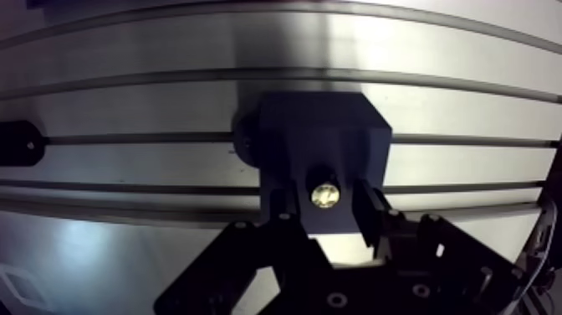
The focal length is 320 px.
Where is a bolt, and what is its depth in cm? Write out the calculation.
Position in the image: (324, 196)
Endpoints: (315, 205), (335, 186)
Span in the image = √((335 - 315)² + (205 - 186)²) = 28 px
True span ≈ 1.6 cm
Depth = focal length × true span / span in the image = 320 × 1.6 / 28 = 18.3 cm
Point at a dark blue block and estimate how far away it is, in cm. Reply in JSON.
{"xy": [322, 138], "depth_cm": 17.0}
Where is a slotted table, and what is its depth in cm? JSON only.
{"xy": [434, 59], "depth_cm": 21.3}
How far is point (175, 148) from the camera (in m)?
0.253
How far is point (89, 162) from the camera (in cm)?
26.1
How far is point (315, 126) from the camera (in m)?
0.169
